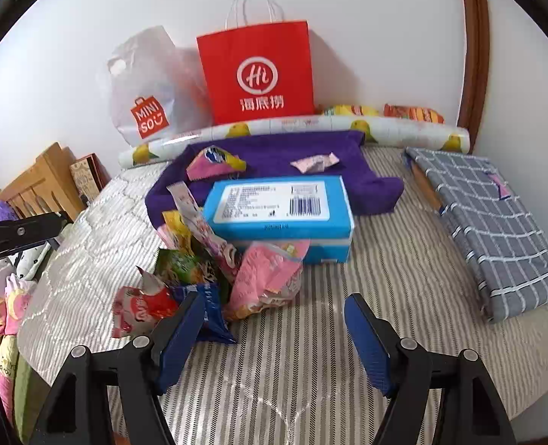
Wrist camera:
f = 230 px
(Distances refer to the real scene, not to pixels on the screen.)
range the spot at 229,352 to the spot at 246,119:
46.5 cm
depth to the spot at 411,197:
32.0 cm
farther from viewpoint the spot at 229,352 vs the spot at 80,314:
the spot at 80,314
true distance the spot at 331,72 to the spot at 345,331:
57.0 cm
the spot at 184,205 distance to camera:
19.1 cm
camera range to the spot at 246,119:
49.0 cm
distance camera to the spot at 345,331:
18.7 cm
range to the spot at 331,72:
48.8 cm
